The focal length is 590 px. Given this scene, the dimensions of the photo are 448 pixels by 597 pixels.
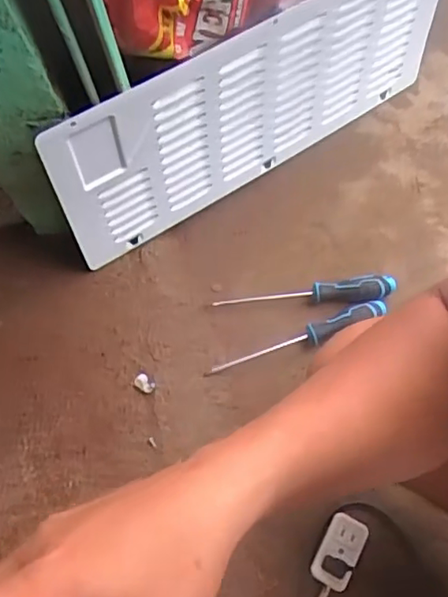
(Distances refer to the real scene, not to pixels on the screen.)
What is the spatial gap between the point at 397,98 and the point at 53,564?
2.942 feet

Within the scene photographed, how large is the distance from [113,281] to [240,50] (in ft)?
1.13

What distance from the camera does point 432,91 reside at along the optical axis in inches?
37.84

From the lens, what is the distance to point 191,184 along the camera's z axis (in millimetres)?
814

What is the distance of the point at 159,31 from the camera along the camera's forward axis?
0.65 m

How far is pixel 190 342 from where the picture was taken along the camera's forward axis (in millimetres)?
806

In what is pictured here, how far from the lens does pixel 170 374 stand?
778mm

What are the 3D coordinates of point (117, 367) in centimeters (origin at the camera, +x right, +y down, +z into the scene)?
(-14.1, 9.1, 78.0)

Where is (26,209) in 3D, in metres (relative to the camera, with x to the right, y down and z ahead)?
(-0.258, -0.117, 0.769)

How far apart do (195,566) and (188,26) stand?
0.61 metres

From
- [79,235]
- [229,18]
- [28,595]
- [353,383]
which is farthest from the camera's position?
[79,235]

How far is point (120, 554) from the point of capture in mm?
262

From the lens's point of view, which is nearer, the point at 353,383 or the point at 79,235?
the point at 353,383

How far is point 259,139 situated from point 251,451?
608 millimetres

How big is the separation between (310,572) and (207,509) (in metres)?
0.49

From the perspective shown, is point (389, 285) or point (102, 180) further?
point (389, 285)

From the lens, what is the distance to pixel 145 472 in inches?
29.02

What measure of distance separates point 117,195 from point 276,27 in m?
0.27

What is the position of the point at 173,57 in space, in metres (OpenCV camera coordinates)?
(-0.060, -0.285, 0.694)

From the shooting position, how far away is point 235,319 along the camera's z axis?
2.711 ft

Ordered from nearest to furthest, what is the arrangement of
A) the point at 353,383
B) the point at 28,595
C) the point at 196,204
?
1. the point at 28,595
2. the point at 353,383
3. the point at 196,204

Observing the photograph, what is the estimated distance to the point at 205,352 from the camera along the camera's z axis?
2.638ft

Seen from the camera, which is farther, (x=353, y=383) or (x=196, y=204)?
(x=196, y=204)
